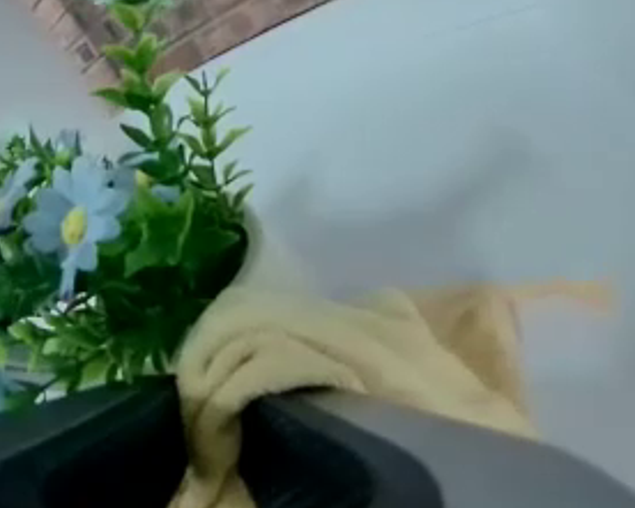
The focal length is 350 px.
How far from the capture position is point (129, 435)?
0.071m

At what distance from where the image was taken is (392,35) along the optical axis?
1.062ft

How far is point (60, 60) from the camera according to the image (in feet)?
1.460

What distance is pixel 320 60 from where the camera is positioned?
35.3 centimetres

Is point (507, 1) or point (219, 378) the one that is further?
point (507, 1)

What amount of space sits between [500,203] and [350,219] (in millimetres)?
89

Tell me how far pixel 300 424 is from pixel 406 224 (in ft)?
0.504

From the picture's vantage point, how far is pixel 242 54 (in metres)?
0.433

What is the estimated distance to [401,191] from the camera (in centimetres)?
22.8

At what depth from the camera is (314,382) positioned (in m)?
0.099

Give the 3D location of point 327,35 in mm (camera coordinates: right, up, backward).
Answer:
(25, 254, -370)

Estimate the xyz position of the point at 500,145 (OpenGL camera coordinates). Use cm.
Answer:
(12.0, 6.5, -21.8)

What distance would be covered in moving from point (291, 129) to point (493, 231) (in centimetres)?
20.2

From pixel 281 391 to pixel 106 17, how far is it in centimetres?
69.2

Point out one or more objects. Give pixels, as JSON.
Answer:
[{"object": "yellow cloth", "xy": [383, 343]}]

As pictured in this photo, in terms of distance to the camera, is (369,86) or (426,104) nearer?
(426,104)

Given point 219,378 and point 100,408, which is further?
point 219,378

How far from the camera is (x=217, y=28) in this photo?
18.60 inches
